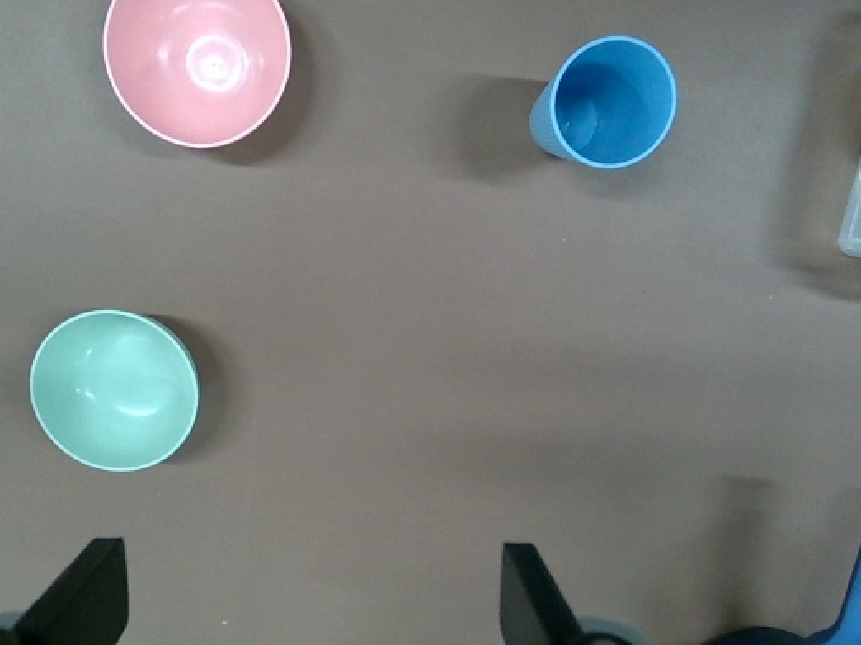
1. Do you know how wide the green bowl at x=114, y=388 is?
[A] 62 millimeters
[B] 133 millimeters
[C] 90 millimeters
[B] 133 millimeters
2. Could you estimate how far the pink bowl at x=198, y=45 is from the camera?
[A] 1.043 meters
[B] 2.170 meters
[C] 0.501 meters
[C] 0.501 meters
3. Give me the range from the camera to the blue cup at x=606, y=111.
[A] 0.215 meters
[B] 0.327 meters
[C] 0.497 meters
[C] 0.497 meters
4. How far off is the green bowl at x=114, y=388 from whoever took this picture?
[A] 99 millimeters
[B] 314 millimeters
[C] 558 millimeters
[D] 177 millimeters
[C] 558 millimeters
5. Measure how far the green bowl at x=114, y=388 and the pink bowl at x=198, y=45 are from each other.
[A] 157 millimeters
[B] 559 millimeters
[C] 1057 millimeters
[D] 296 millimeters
[D] 296 millimeters
